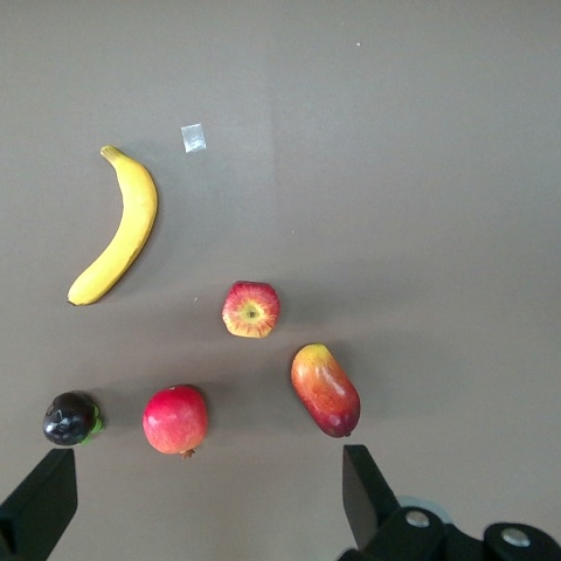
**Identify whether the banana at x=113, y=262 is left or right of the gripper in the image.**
Left!

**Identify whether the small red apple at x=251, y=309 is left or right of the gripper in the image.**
Right!

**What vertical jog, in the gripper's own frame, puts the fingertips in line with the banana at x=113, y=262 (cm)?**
Move 6 centimetres up.

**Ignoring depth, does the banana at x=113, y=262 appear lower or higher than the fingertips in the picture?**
In the picture, the banana at x=113, y=262 appears higher than the fingertips.

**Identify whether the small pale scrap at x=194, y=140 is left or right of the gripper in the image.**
Left!

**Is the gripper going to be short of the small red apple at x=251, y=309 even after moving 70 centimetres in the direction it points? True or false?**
False.

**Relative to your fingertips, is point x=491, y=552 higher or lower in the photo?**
In the photo, point x=491, y=552 appears lower than the fingertips.

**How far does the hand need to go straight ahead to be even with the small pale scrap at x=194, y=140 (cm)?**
38 centimetres ahead.

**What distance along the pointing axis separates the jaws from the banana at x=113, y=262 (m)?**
Around 0.36 metres forward.

